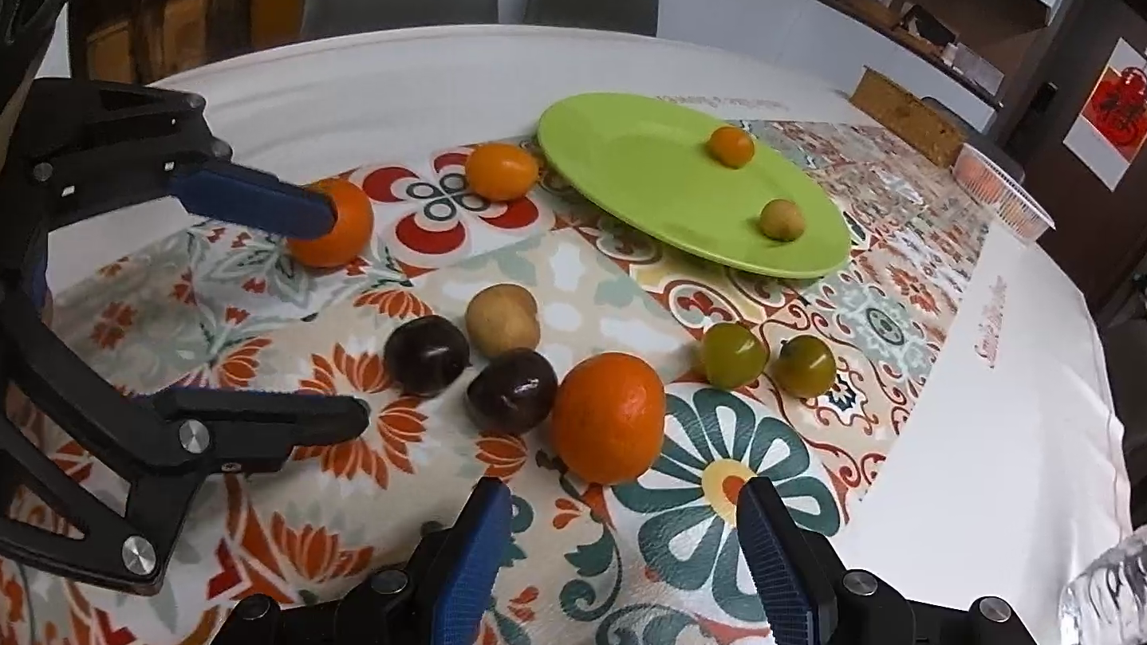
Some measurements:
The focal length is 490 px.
Prompt: Confirm or deny: the big orange @ (x=610, y=403) is wider than 1 cm. (Y/N)
Response: Y

Prompt: Which lies at the greater depth: the big orange @ (x=610, y=403) or the yellow-green fruit @ (x=806, y=360)?
Response: The yellow-green fruit

Prompt: Which is farther away in this picture, the green plate @ (x=632, y=155) or the tan round fruit @ (x=499, y=313)?
Response: The green plate

